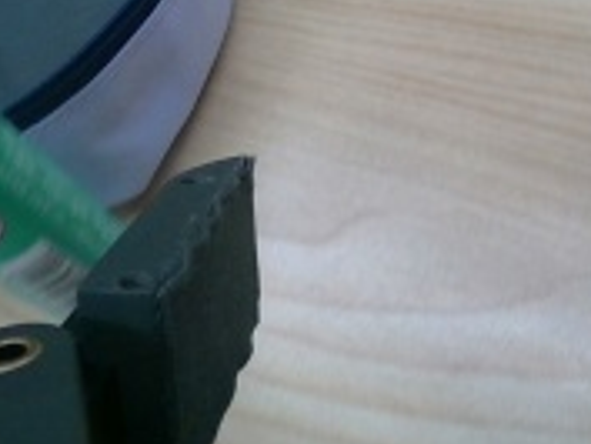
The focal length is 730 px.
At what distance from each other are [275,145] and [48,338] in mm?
130

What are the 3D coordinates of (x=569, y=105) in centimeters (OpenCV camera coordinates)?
(7.1, -3.0, 17.9)

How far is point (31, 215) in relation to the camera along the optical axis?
5.49 inches

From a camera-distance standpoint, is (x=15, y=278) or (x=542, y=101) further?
(x=542, y=101)

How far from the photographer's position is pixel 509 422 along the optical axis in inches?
6.01

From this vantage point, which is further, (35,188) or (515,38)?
(515,38)

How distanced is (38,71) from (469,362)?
14.9cm

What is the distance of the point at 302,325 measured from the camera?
17.5 cm

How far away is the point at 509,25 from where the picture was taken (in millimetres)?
195

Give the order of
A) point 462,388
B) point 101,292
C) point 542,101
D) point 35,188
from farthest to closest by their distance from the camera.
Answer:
1. point 542,101
2. point 462,388
3. point 35,188
4. point 101,292

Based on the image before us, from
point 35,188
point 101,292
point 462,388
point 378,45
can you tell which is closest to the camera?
point 101,292

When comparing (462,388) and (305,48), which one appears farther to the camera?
(305,48)

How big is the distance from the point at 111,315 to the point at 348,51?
148 millimetres

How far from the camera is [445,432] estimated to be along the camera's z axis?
6.13 inches

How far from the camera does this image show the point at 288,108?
0.20 meters

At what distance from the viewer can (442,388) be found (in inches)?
6.29

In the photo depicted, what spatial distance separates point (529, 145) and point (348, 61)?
0.189 feet

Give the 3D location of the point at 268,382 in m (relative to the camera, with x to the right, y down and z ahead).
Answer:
(-0.005, 0.036, 0.172)

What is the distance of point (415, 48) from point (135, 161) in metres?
0.08

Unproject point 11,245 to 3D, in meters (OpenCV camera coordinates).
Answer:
(-0.050, 0.004, 0.140)

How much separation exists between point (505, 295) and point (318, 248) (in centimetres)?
4.7

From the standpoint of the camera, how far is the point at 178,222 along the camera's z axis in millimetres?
86

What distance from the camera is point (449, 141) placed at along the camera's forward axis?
184 millimetres
